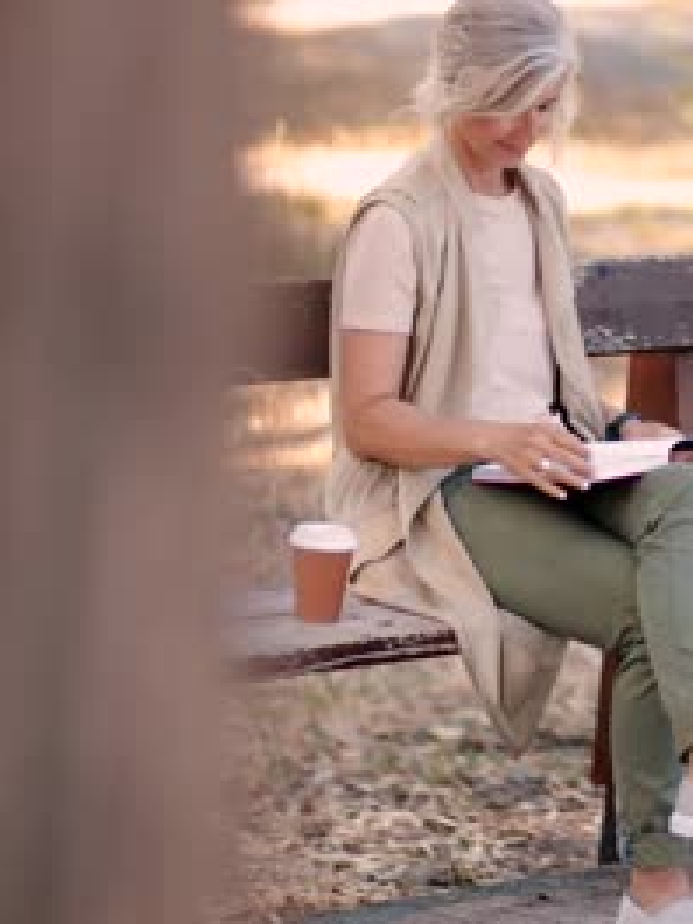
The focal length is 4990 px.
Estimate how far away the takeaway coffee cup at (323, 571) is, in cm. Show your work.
Edge pixels: (323, 520), (323, 623)
Real span: about 15.2 cm
Apparent span = 623 - 520 = 103 px
Depth = focal length * real span / apparent span = 4990 * 15.2 / 103 = 736.4 cm
